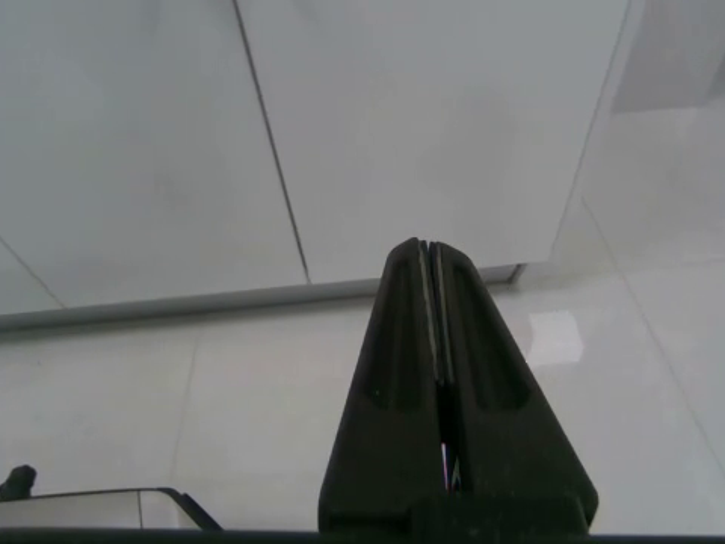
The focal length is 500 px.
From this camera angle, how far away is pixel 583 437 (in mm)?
674

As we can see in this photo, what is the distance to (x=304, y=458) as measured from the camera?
69.7cm

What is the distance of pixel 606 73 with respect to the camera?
1.697 ft

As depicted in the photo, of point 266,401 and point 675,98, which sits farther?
point 675,98

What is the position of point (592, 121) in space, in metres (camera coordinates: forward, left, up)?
(0.562, -0.275, 0.179)

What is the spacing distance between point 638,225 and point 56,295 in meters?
1.016

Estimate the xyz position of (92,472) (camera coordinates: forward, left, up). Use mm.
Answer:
(716, 386, -288)

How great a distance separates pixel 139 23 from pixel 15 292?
1.661ft

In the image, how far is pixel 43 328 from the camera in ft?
2.908

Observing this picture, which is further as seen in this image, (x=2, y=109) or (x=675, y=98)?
(x=675, y=98)

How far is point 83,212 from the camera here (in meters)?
0.633

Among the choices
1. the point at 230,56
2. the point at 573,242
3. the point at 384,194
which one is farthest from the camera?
the point at 573,242

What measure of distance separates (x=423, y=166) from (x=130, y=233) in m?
0.400

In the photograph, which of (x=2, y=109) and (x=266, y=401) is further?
(x=266, y=401)

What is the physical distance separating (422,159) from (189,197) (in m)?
0.296

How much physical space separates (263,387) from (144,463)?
0.194 metres

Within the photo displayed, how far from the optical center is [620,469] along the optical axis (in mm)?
644

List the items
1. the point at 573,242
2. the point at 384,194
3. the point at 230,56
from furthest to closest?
the point at 573,242 > the point at 384,194 > the point at 230,56

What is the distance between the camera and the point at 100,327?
87.6 centimetres

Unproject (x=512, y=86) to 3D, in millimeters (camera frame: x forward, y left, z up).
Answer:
(531, -168, 206)

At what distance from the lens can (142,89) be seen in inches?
19.94

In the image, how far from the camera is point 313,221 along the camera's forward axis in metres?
0.677

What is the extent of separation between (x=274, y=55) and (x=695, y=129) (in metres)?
1.035
